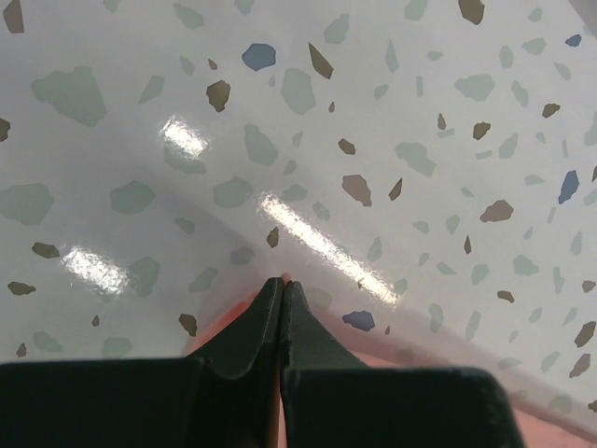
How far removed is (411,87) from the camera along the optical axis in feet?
0.620

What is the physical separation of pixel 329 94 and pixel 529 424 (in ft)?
0.817

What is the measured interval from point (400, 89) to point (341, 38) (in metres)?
0.039

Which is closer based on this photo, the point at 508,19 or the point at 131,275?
the point at 131,275

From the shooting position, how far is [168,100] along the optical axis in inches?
6.42

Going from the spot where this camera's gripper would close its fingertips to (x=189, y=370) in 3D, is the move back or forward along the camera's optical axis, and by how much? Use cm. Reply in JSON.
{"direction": "back", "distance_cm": 11.4}

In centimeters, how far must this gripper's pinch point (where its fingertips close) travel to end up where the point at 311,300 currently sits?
4.8

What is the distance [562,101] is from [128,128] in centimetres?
23.9

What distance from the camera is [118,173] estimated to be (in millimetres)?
163

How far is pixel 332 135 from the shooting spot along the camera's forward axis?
0.183 meters

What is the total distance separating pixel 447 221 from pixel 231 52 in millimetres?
143

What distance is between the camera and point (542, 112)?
0.689ft

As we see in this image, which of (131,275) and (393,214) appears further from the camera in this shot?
(393,214)

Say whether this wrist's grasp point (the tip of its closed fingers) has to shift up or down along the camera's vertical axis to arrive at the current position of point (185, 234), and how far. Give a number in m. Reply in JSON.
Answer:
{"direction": "up", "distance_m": 0.021}

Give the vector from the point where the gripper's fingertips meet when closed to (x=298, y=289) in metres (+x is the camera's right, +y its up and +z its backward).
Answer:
(0.006, 0.002, 0.017)

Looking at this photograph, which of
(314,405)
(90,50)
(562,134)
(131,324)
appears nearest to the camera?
(314,405)

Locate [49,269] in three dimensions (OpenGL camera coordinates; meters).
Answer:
(-0.114, -0.019, -0.161)

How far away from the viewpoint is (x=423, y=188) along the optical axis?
0.653ft

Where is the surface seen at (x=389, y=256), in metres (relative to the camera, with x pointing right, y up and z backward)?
(0.047, -0.016, -0.200)

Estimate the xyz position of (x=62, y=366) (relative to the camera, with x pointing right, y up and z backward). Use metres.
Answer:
(-0.023, -0.013, -0.033)

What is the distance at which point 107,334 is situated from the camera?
17.1cm

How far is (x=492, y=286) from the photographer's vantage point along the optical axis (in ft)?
0.719

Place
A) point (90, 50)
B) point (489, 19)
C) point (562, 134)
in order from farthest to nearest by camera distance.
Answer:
point (562, 134) > point (489, 19) > point (90, 50)

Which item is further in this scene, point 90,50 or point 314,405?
point 90,50

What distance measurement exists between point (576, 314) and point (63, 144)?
31.1 cm

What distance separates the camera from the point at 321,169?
0.604 feet

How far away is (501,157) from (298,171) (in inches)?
4.72
